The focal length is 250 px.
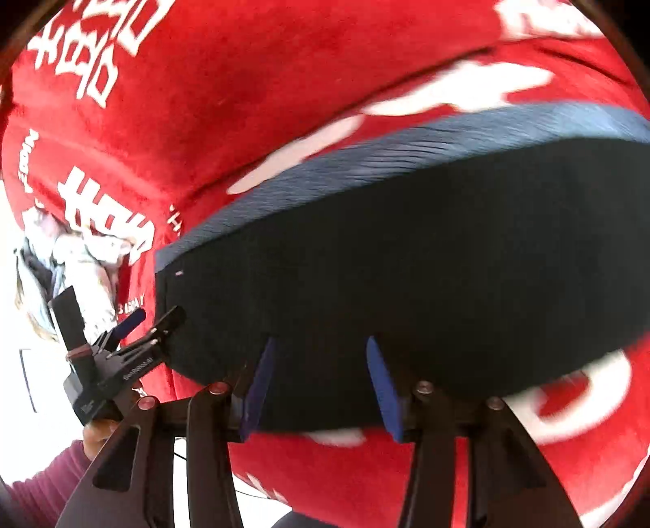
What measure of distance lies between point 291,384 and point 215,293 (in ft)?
0.400

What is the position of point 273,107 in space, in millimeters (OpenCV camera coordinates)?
(-44, -156, 190)

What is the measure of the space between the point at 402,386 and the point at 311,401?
0.299ft

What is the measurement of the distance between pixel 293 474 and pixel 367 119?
35.4cm

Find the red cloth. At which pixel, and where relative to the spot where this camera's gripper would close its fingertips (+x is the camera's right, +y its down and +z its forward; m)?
(203, 102), offset (-0.116, -0.207, 0.053)

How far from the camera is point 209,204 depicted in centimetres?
32.2

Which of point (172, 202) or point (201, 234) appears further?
point (172, 202)

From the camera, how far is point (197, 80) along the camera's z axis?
15.6cm

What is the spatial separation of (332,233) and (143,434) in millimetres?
147

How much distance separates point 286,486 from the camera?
0.699ft

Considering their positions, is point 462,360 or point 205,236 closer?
point 462,360

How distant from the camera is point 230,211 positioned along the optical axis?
0.740 ft

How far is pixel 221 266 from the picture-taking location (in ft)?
0.752

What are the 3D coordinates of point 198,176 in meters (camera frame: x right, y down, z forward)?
(-0.167, -0.137, 0.296)

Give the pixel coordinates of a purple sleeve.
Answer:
[41, 475]

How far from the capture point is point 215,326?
223 millimetres

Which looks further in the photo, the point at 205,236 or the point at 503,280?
the point at 205,236

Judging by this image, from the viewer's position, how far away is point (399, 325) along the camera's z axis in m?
0.126

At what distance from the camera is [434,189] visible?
12.5 cm

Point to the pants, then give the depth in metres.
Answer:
(427,252), 0.123 metres
